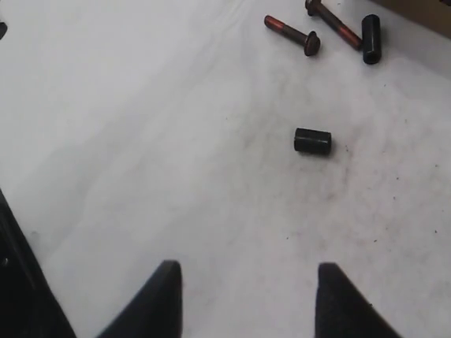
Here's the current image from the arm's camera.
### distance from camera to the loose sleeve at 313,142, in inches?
It's 12.4 in away.

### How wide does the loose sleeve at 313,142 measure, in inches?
My estimate is 0.8 in.

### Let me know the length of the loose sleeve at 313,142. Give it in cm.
Around 3.0 cm long.

